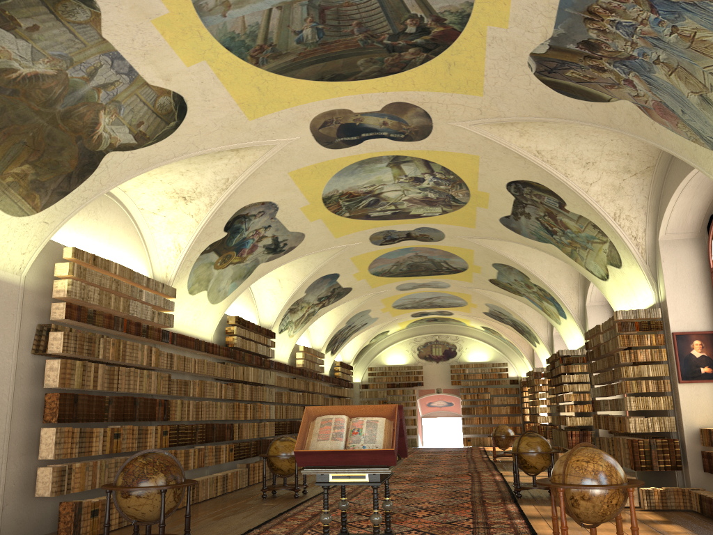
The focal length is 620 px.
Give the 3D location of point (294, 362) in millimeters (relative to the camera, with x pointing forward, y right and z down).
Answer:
(26647, -2660, 3569)

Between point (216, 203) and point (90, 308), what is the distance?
143 inches

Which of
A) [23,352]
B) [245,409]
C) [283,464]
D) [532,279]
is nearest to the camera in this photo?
[23,352]

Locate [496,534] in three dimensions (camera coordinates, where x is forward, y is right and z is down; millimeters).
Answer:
(9401, 2136, 3878)

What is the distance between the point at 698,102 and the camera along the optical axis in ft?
26.1

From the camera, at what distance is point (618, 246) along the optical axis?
13.4m

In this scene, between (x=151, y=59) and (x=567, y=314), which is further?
(x=567, y=314)

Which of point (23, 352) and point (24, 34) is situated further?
point (23, 352)

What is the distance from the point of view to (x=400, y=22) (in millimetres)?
9046

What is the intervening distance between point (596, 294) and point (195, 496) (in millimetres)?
13633

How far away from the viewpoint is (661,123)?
8.87m

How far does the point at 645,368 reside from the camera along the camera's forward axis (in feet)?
40.2

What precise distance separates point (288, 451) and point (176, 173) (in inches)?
271

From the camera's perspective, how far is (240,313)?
20.4 metres

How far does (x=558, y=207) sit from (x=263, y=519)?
361 inches

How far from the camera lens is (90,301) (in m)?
11.0

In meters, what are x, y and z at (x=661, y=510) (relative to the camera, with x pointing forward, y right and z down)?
(11.45, 5.65, 4.28)

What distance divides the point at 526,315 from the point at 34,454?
21.9 meters

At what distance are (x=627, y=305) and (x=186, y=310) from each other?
10.9 m

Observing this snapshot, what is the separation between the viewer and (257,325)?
788 inches

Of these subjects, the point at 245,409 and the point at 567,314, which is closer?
the point at 245,409

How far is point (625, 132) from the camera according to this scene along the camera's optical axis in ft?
31.8

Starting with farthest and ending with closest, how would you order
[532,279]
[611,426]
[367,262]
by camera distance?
[367,262] → [532,279] → [611,426]
